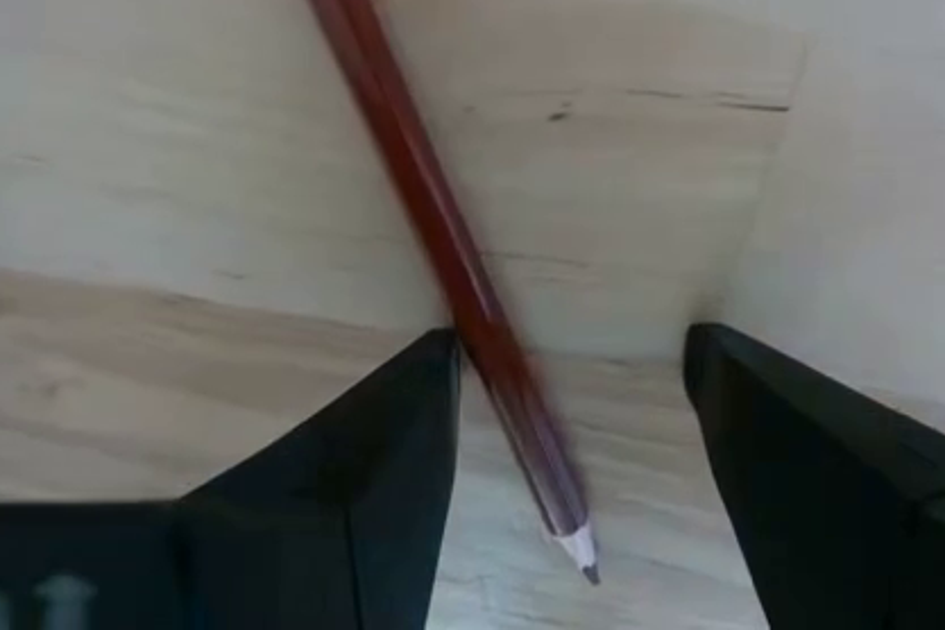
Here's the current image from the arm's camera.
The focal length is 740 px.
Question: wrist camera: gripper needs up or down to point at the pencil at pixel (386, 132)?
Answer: The answer is up.

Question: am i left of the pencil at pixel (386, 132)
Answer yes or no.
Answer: No.

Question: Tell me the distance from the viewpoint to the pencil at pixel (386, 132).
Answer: Approximately 9.2 cm.

